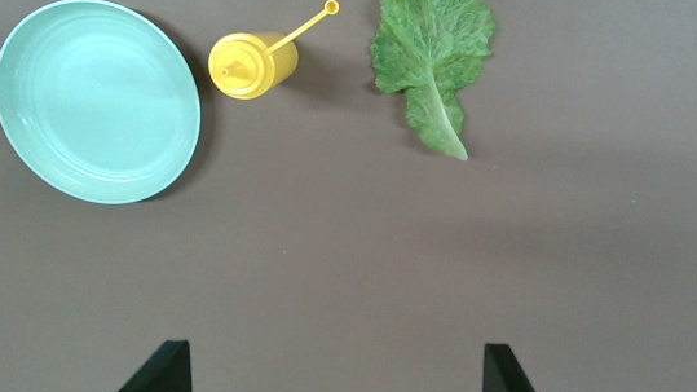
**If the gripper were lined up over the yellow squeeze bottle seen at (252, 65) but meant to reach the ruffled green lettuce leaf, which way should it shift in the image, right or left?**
Right.

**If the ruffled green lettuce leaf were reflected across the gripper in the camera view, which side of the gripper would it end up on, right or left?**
Left.

